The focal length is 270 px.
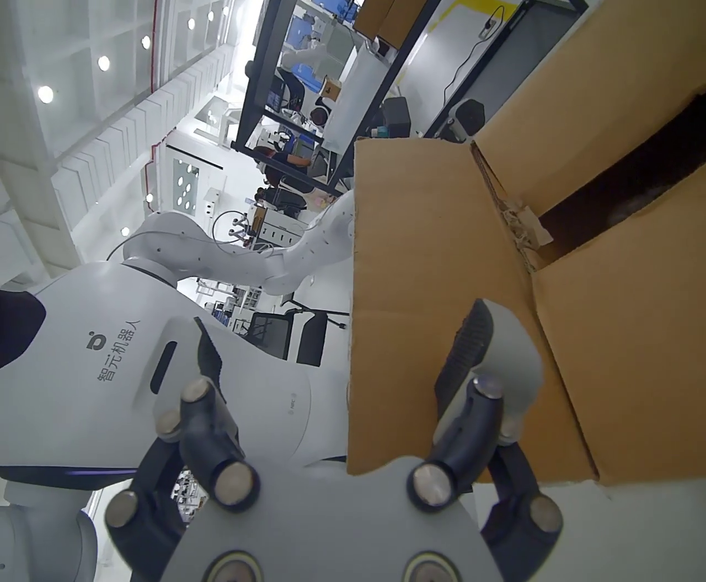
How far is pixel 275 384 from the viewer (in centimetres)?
46.2

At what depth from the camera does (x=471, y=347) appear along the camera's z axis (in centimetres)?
8.4

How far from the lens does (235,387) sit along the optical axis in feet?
1.332

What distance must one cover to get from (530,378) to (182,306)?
40.8cm

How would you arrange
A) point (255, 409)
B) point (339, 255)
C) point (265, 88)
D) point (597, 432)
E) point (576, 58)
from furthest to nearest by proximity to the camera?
point (265, 88), point (339, 255), point (255, 409), point (576, 58), point (597, 432)

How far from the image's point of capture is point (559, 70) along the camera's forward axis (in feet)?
0.619

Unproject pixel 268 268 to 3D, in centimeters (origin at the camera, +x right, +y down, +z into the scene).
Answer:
(-17.3, -5.1, 60.7)

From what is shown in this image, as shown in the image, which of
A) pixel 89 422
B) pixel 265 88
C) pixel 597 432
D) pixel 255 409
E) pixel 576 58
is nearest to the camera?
pixel 597 432

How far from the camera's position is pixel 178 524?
0.208ft

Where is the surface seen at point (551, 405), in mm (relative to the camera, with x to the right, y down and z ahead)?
(105, 57, 129)

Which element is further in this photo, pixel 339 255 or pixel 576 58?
pixel 339 255

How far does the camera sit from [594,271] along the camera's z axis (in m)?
0.128

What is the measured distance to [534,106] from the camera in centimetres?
20.6

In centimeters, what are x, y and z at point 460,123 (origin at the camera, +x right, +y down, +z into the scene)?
(17.0, -24.7, 37.0)

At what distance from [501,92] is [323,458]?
112.0 centimetres

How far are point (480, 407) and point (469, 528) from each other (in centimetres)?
2.7

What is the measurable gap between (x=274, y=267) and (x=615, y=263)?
1.879ft

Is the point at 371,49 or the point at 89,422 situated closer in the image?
the point at 89,422

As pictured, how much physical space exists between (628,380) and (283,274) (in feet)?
1.904

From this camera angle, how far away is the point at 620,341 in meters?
0.113

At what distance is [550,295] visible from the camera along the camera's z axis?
0.476ft

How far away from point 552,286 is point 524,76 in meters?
0.936

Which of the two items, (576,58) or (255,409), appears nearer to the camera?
(576,58)
